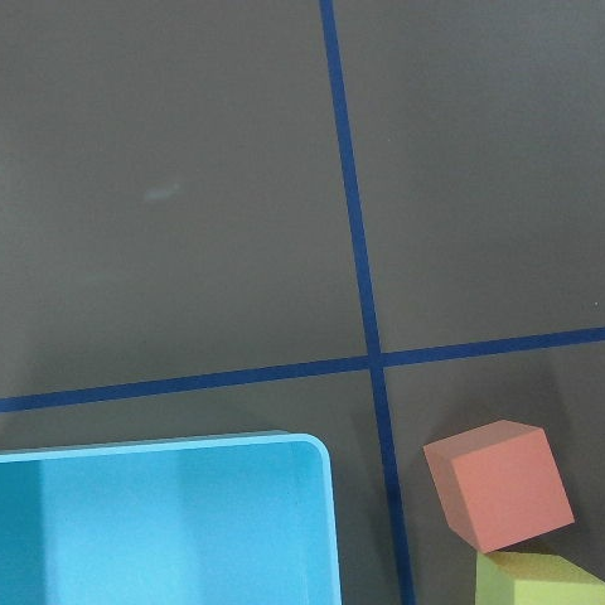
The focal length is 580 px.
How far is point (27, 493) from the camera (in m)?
0.411
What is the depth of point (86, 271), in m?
0.430
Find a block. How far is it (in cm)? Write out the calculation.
Pixel: (494, 472)
Opposite edges: (479, 427), (517, 541)
Size in pixels = √((517 − 479)² + (541 − 427)²) = 120 px
Actual size ≈ 7.6 cm
Distance from the camera = focal length × actual size / size in pixels = 580 × 7.6 / 120 = 36.7 cm
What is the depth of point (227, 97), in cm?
44.3
